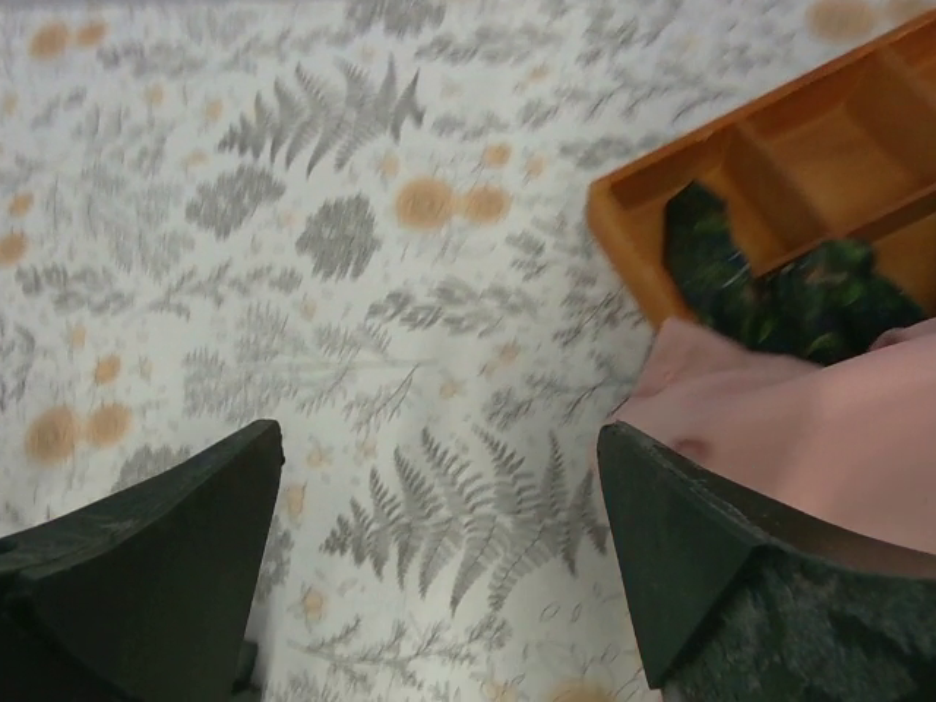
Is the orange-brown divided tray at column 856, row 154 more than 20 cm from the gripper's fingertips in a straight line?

yes

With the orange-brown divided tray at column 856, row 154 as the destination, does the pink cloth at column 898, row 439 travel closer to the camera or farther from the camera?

farther

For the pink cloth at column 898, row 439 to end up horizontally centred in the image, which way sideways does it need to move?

left

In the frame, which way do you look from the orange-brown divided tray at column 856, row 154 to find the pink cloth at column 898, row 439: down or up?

down

